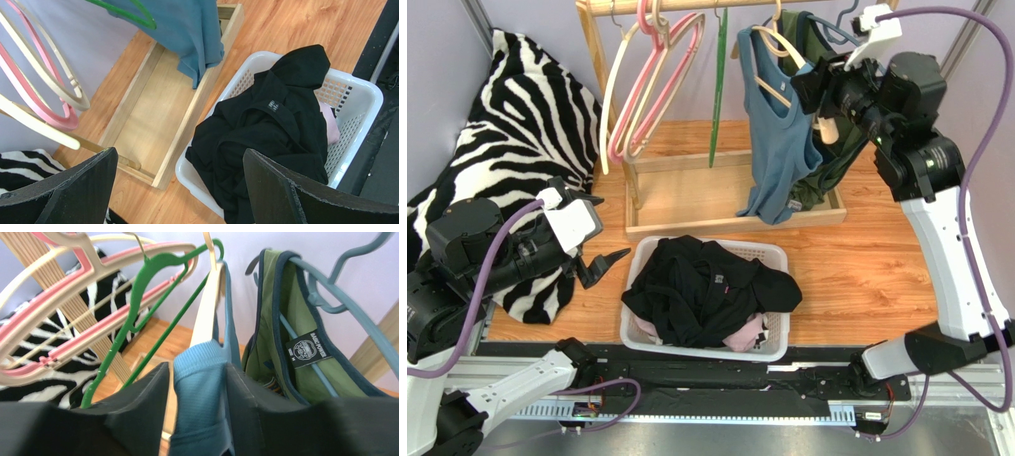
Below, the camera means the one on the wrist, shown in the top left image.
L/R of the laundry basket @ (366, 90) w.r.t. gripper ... Right.
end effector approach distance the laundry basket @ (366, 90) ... 9.2 in.
